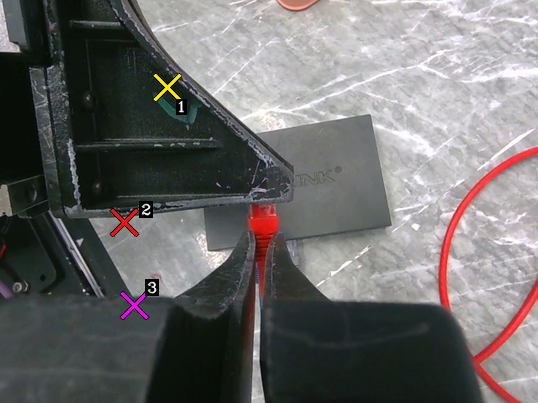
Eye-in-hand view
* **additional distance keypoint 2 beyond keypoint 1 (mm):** 211
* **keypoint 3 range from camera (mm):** 34
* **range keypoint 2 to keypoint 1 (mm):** 247
